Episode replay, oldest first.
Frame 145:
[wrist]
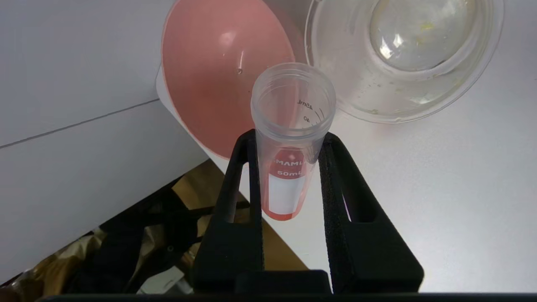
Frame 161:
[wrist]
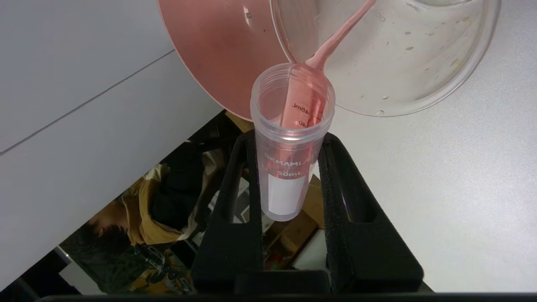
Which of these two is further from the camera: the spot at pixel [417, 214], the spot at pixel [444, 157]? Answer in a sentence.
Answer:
Of the spot at pixel [417, 214] and the spot at pixel [444, 157], the one farther from the camera is the spot at pixel [417, 214].
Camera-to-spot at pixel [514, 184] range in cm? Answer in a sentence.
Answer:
Along the camera's viewing axis, the spot at pixel [514, 184] is 20.8 centimeters out.
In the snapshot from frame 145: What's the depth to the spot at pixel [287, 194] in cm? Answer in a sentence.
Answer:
The range from the camera to the spot at pixel [287, 194] is 14.0 centimeters.
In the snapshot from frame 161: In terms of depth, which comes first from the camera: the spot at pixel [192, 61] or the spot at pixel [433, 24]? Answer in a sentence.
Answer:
Depth-wise, of the spot at pixel [192, 61] and the spot at pixel [433, 24], the nearer is the spot at pixel [433, 24].
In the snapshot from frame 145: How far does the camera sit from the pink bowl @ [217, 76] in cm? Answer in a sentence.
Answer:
The distance between the lens and the pink bowl @ [217, 76] is 29.4 centimeters.
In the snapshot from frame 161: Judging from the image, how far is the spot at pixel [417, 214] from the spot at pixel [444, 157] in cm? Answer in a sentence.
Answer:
From the spot at pixel [417, 214] to the spot at pixel [444, 157] it is 9.9 centimeters.
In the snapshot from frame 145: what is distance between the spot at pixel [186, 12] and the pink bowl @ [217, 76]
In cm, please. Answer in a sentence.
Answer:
A string stretched from the spot at pixel [186, 12] to the pink bowl @ [217, 76] would measure 7.4 centimeters.
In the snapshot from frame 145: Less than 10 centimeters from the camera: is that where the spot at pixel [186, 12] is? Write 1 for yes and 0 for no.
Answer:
0
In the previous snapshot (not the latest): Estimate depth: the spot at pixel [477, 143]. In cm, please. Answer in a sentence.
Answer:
The camera sees the spot at pixel [477, 143] at a depth of 20.8 centimeters.
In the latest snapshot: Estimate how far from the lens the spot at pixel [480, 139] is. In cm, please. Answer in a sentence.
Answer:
The spot at pixel [480, 139] lies at roughly 20.4 centimeters from the camera.
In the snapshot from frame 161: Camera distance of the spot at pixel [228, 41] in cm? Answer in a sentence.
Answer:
The spot at pixel [228, 41] has a depth from the camera of 27.9 centimeters.
